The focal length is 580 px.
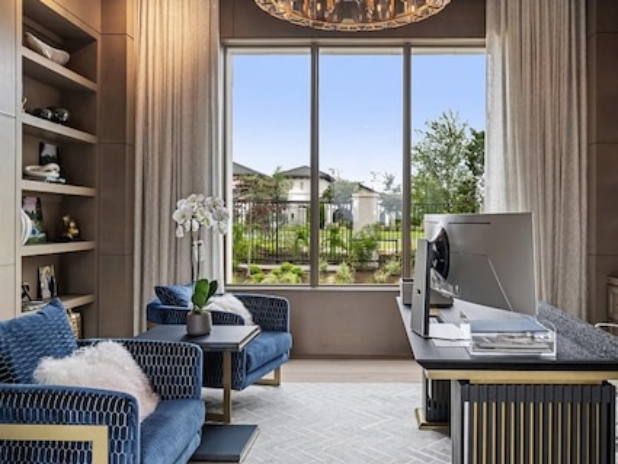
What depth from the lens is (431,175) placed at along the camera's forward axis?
16.8ft

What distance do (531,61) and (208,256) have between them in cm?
323

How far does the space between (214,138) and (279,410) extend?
247cm

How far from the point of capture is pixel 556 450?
75.9 inches

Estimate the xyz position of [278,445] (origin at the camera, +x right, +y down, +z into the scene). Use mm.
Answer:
(-157, 1137, 3125)

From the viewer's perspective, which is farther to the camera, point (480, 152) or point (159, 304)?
point (480, 152)

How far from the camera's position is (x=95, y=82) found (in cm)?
493

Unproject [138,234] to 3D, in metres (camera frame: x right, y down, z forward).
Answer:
(-1.46, 0.02, 5.11)

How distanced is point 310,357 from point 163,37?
10.0 ft

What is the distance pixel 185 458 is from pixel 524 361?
144 centimetres

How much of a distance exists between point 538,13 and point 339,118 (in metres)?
1.93

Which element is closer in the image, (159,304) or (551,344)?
(551,344)

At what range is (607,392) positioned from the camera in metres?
1.91

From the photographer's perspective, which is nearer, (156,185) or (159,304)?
(159,304)

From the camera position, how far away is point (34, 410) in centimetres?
199

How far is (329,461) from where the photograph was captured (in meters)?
2.92

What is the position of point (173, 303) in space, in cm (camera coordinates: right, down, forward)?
(-90, 47, 396)

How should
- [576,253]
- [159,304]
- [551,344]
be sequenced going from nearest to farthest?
1. [551,344]
2. [159,304]
3. [576,253]

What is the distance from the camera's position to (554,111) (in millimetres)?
4715

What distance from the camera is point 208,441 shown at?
10.2 feet

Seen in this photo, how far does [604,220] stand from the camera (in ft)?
15.1

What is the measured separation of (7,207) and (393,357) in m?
3.16

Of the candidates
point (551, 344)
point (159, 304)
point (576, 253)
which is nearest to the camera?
point (551, 344)
